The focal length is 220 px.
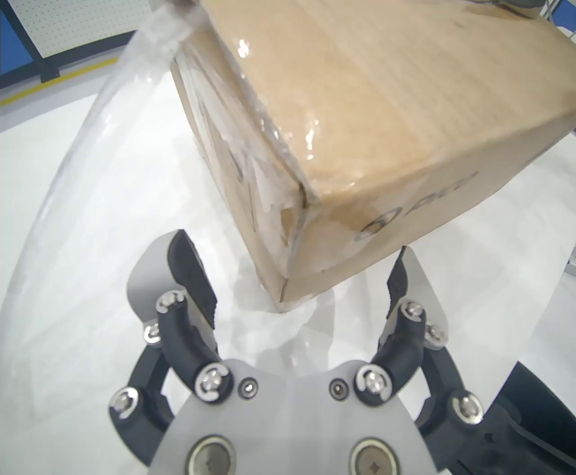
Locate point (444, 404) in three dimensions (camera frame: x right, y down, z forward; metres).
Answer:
(0.047, 0.052, 0.063)

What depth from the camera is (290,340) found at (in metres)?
0.179

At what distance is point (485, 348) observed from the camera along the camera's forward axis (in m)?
0.188

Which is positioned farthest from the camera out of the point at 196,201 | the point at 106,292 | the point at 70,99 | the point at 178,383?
the point at 70,99

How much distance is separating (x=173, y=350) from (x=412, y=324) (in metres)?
0.084

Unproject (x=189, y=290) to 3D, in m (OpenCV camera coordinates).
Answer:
(-0.043, 0.022, 0.088)

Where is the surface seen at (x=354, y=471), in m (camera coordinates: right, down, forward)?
(0.013, 0.050, 0.042)

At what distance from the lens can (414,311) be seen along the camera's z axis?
0.084 metres

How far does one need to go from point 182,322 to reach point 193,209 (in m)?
0.182

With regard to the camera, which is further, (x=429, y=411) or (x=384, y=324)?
(x=384, y=324)

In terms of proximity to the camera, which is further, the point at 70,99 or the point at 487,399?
the point at 70,99

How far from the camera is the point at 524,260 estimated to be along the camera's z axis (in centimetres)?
23.6

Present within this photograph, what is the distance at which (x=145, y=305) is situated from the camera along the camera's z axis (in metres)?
0.079

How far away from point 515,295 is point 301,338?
237mm

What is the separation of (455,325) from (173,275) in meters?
0.240

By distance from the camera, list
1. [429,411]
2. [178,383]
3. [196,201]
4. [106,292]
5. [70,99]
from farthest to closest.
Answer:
[70,99], [196,201], [106,292], [178,383], [429,411]

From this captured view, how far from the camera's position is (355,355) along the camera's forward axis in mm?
178

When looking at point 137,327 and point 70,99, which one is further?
point 70,99

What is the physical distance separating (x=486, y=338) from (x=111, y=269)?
360mm

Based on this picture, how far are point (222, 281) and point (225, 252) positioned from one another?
29mm

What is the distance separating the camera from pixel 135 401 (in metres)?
0.060

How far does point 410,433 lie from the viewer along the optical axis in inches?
1.86

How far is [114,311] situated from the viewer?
0.581 feet
